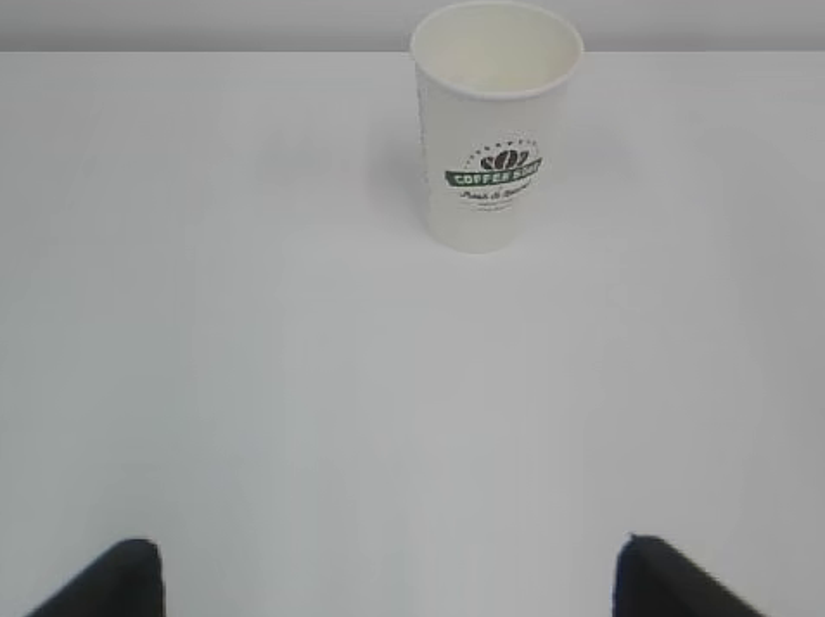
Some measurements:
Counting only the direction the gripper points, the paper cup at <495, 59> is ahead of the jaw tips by 43 cm.
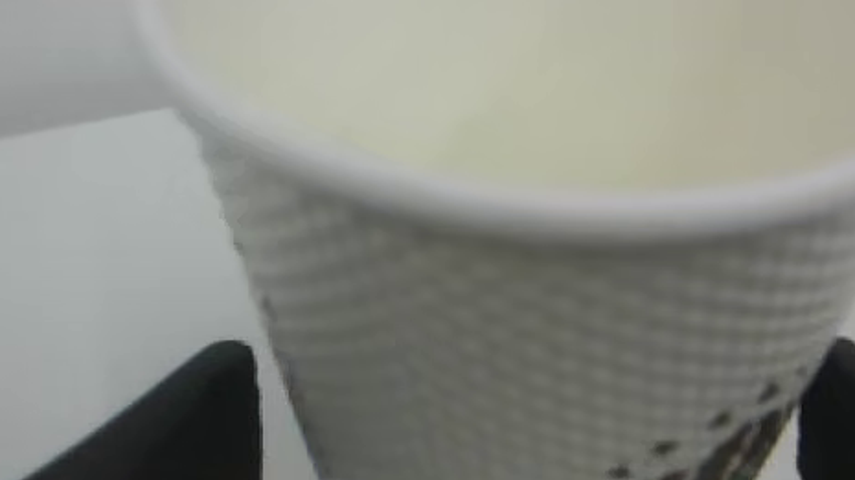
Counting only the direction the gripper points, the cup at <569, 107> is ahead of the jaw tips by 4 cm.
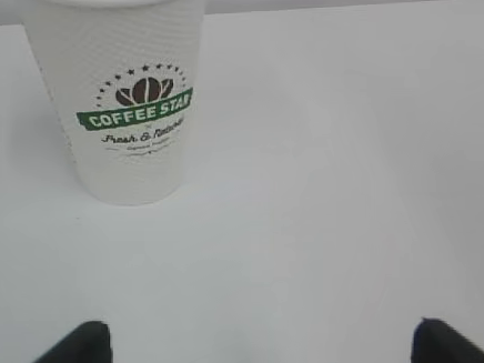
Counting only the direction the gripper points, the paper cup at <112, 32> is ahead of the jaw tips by 13 cm.
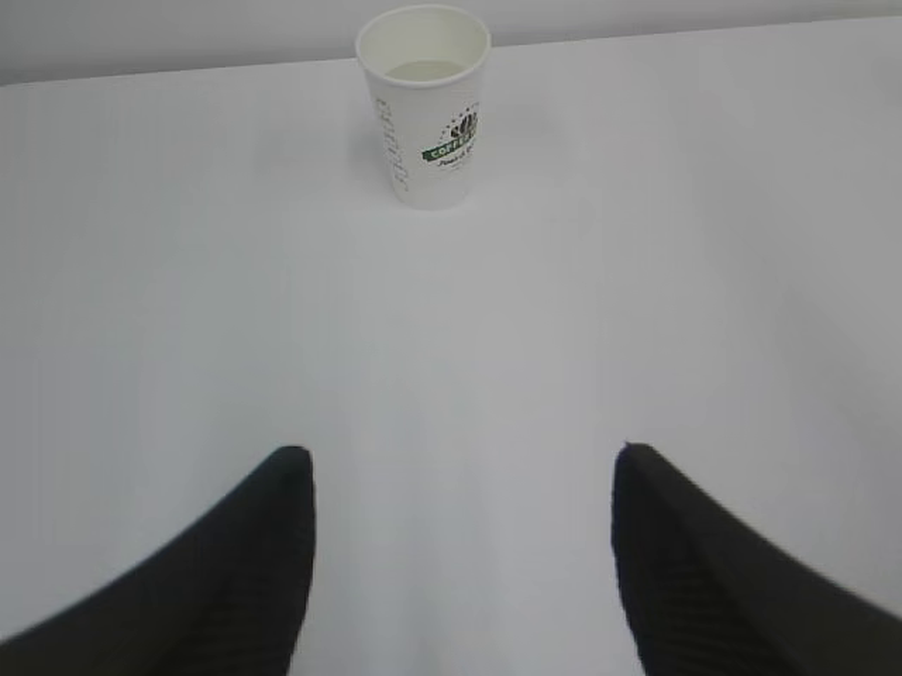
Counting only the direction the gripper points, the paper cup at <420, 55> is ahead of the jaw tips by 42 cm.
